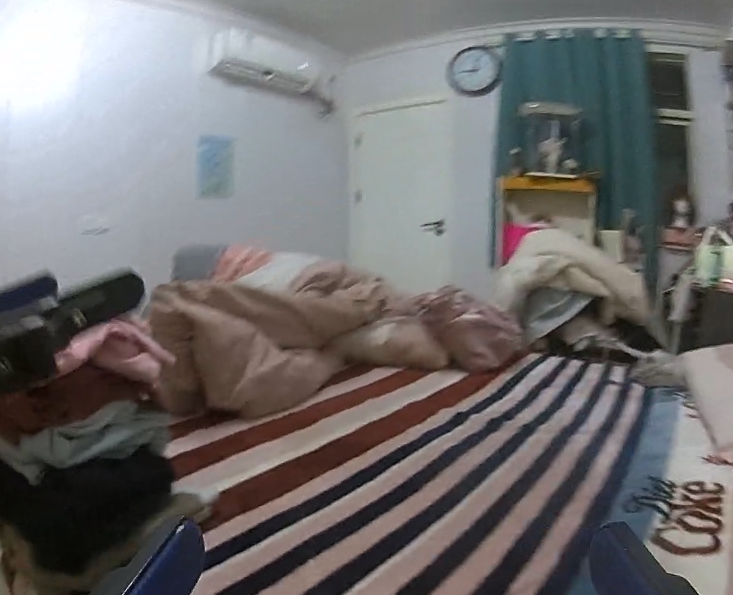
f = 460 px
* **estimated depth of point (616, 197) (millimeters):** 2596
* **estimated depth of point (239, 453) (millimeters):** 726
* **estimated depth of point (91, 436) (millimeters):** 416
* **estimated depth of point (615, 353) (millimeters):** 1747
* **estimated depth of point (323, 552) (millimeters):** 474
